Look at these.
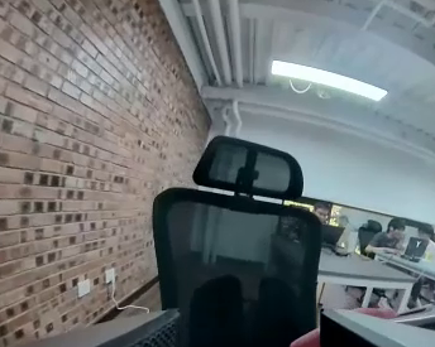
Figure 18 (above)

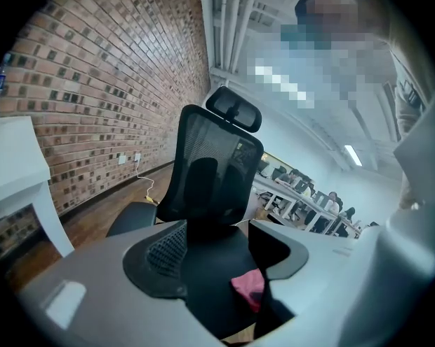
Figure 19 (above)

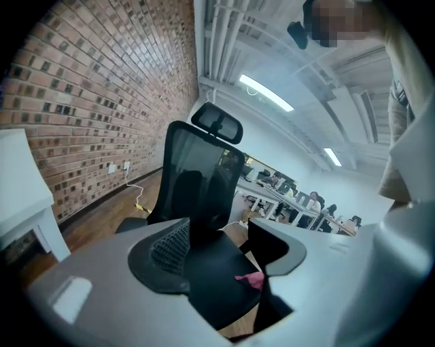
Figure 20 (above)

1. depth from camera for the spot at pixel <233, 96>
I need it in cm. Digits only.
213.7
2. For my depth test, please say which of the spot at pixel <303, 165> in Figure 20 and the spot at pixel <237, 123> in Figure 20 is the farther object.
spot at pixel <303, 165> in Figure 20
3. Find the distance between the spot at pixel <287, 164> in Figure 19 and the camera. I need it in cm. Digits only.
305.9
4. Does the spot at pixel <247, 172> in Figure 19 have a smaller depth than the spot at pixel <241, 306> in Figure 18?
no
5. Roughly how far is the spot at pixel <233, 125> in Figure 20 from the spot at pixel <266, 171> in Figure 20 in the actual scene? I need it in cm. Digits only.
265.8
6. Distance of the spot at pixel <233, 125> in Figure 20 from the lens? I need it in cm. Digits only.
62.7
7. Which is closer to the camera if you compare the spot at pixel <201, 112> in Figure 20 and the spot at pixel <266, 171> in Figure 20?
spot at pixel <201, 112> in Figure 20
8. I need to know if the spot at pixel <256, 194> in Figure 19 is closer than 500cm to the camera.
yes
